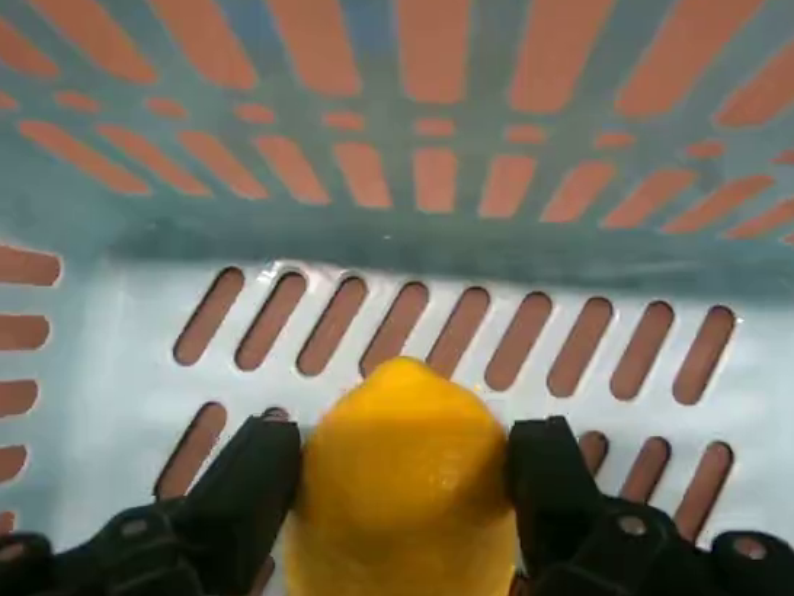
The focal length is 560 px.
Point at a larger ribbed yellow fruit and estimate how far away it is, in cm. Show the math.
Location: (402, 516)
Opposite edges: (301, 478), (503, 478)
Apparent size = 503 - 301 = 202 px
True size ~ 4.8 cm
Depth = focal length * true size / apparent size = 560 * 4.8 / 202 = 13.3 cm
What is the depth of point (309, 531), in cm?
12.9
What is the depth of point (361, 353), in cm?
19.6
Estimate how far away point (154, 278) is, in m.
0.198
